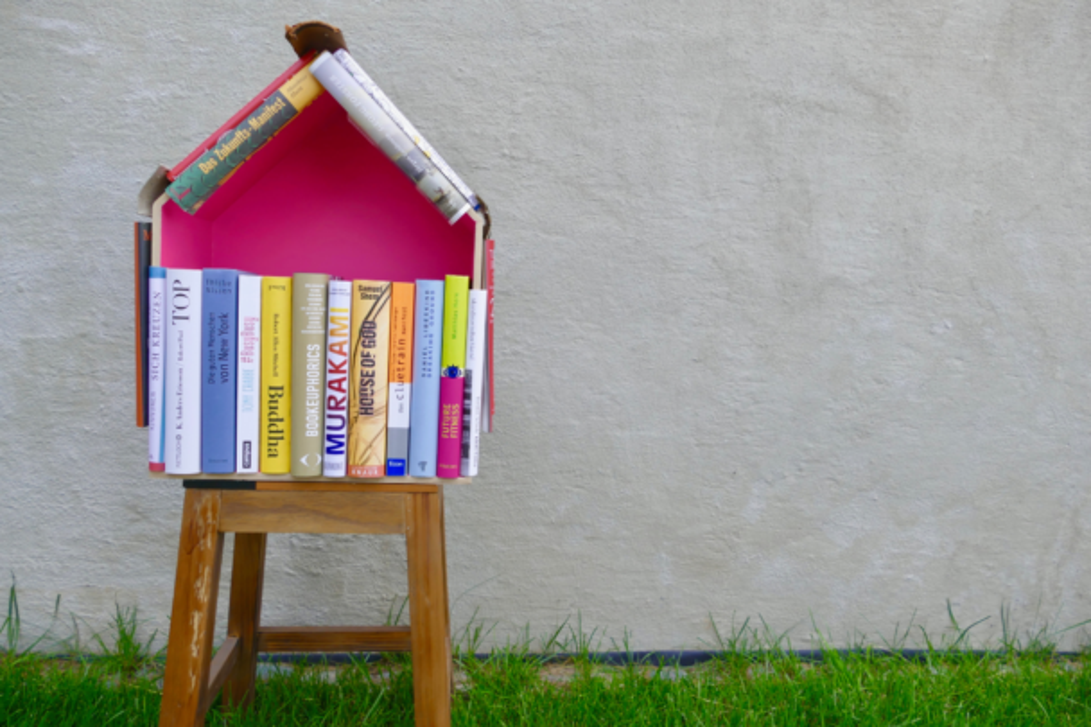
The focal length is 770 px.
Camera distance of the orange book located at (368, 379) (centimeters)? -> 80.6
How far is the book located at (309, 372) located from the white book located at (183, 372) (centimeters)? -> 12.7
